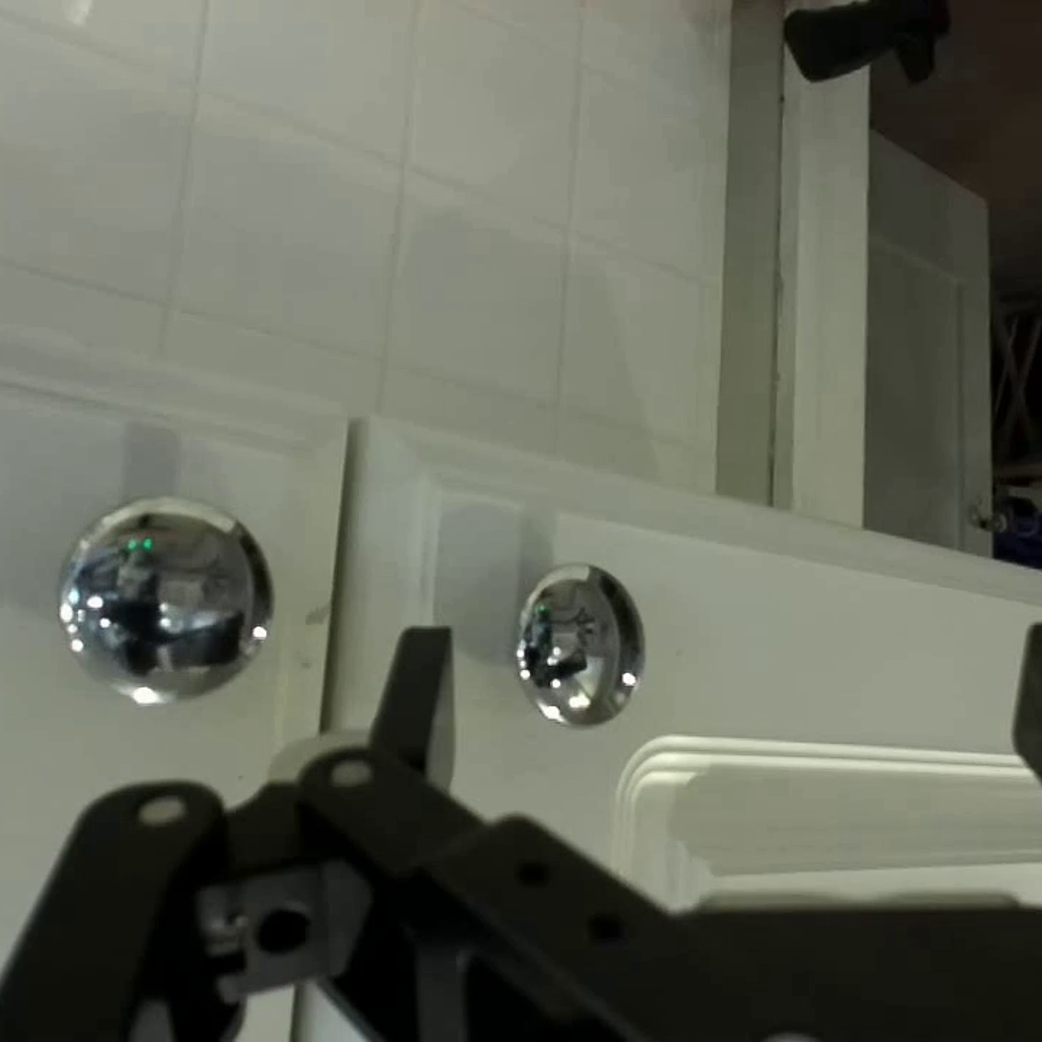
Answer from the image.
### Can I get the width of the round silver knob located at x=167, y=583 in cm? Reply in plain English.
A grasp on the round silver knob located at x=167, y=583 requires a jaw opening of about 3.0 cm.

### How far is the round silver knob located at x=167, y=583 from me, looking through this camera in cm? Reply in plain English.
The depth of the round silver knob located at x=167, y=583 is 15.9 cm.

